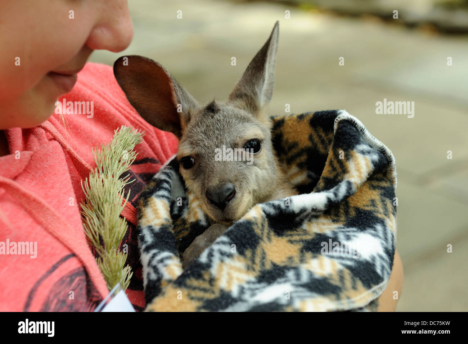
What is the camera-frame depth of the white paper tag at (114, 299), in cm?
63.4
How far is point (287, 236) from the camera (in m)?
0.681
